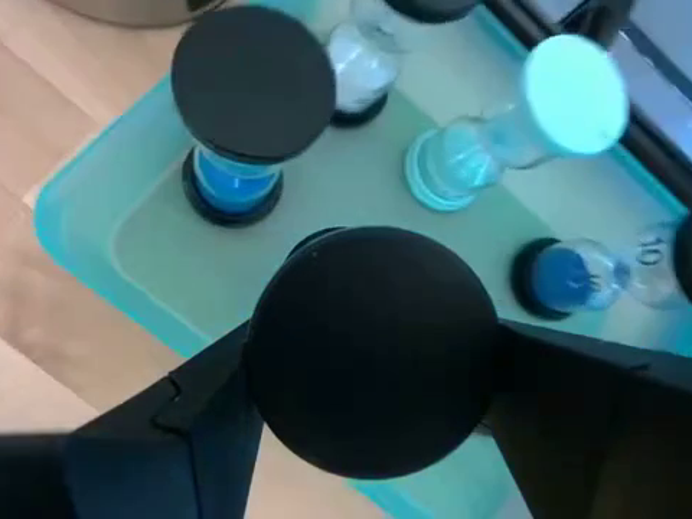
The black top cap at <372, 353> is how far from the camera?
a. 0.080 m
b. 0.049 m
a
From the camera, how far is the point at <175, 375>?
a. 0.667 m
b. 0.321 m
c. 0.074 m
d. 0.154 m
c
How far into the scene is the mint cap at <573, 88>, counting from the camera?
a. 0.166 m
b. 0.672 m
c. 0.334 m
a
